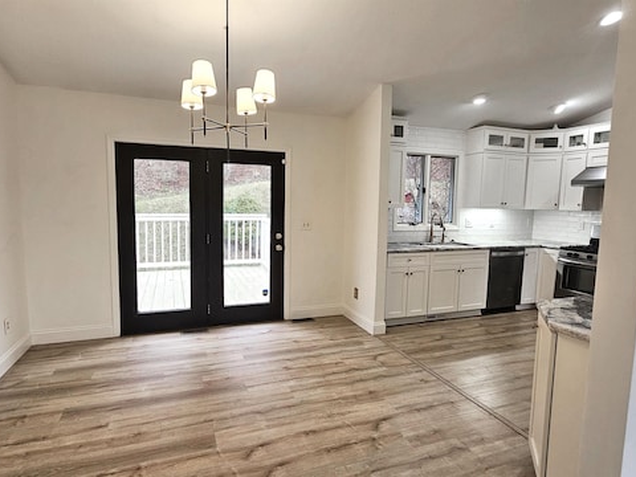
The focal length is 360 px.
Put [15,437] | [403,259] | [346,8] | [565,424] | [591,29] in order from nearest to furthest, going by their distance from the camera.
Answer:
[565,424] → [15,437] → [346,8] → [591,29] → [403,259]

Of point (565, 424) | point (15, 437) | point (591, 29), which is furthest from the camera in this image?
point (591, 29)

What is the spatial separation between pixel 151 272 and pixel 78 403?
1.60 meters

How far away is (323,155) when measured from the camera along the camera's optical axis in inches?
174

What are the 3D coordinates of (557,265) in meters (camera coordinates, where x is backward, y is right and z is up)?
(-4.72, 3.06, -0.35)

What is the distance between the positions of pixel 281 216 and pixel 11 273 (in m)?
2.66

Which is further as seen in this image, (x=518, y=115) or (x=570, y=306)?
(x=518, y=115)

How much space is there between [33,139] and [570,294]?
6.15m

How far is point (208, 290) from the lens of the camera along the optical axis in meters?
4.04

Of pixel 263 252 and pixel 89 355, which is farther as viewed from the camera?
pixel 263 252

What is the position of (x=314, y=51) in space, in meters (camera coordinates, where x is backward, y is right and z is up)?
(-3.16, -0.04, 1.66)

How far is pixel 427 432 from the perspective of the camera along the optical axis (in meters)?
2.28

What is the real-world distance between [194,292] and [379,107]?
286 centimetres

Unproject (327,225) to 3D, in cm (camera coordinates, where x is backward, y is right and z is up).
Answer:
(-452, 11, 16)

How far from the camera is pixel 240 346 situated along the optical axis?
3530 mm

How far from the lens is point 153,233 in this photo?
3.77 metres

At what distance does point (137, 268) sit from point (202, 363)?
1369mm

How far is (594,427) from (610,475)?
0.13 meters

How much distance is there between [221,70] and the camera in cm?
327

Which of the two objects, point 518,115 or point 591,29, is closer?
point 591,29

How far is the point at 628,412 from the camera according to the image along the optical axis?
41.6 inches

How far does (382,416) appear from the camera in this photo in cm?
243

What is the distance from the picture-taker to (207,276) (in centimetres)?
402
